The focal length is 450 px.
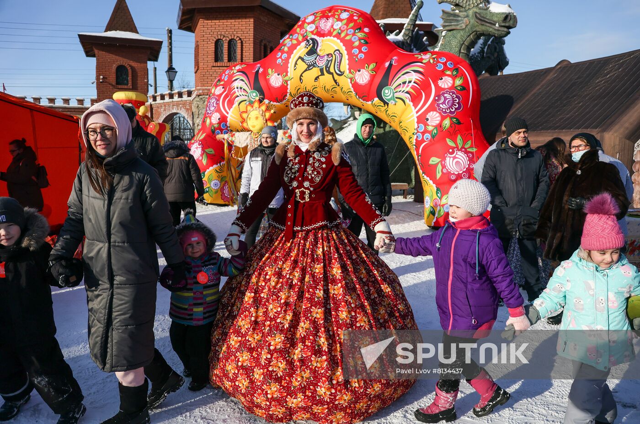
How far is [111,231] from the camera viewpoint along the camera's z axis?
2.11 m

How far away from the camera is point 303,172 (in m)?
2.68

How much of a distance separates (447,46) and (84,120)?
8.78m

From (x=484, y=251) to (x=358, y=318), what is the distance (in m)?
0.72

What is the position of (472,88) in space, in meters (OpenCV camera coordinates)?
(2.36, -1.92, 6.91)

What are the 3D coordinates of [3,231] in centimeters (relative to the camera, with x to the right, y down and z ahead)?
(-157, 10, 221)

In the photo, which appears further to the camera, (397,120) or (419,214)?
(419,214)

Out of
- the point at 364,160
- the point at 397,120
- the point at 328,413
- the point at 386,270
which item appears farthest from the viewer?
the point at 397,120

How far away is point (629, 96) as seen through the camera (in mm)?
5797

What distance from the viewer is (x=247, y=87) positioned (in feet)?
29.2

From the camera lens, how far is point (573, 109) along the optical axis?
21.4ft

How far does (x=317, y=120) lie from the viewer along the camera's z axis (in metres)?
2.71

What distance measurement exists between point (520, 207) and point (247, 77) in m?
6.40

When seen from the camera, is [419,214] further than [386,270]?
Yes

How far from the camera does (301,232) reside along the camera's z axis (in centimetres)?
259

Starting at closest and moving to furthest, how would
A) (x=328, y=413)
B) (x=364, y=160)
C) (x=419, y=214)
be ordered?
1. (x=328, y=413)
2. (x=364, y=160)
3. (x=419, y=214)

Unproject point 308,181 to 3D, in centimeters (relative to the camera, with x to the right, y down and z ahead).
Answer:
(-7, -18, 266)

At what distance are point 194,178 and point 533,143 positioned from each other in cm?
503

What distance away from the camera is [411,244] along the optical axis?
8.19ft

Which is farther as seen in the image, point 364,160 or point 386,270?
point 364,160

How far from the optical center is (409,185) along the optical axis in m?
11.9

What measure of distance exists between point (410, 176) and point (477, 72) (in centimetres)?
315

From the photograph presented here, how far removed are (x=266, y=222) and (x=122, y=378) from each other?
185 inches
